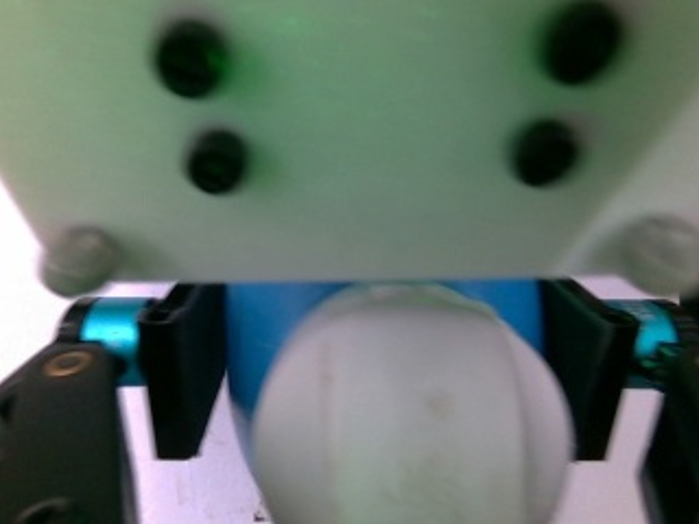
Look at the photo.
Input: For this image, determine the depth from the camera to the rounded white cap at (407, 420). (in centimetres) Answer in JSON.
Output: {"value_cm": 5.6}
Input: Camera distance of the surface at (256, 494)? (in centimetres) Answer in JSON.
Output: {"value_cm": 28.8}
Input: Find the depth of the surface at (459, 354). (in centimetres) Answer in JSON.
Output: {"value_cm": 6.4}
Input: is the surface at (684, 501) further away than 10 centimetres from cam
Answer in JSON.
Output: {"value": false}
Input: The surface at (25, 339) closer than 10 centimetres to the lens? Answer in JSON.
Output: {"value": false}
